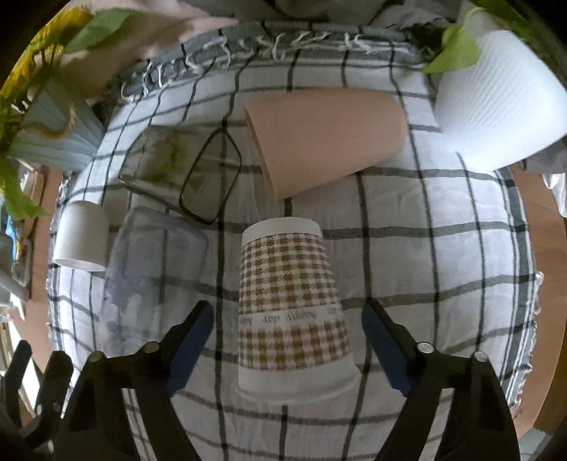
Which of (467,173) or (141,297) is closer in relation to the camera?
(141,297)

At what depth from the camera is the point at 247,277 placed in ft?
0.370

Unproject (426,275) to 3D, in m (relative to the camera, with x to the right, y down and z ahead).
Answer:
(0.112, 0.026, 0.147)

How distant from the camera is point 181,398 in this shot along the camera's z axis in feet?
0.484

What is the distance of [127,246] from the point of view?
0.104m

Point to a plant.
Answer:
[496, 103]

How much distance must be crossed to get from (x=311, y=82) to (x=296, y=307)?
0.230m

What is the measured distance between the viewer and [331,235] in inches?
6.36

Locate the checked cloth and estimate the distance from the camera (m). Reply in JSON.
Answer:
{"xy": [443, 255], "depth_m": 0.147}

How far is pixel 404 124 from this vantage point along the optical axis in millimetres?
122

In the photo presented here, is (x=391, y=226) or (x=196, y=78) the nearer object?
(x=391, y=226)

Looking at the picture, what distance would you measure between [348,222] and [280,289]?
8.6 cm

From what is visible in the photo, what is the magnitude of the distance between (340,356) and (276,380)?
0.032 metres

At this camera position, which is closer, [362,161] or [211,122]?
[362,161]

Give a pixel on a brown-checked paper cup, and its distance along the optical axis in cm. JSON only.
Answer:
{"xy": [289, 301], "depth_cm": 9.9}

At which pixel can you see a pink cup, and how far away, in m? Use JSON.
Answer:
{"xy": [326, 138], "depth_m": 0.114}

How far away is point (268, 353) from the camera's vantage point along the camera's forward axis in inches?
3.57

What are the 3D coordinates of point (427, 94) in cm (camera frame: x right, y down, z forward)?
(16.9, -17.7, 17.5)

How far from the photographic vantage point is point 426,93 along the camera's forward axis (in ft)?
0.574

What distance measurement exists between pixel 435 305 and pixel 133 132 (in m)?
0.391

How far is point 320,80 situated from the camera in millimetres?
193

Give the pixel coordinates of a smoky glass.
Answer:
[181,170]
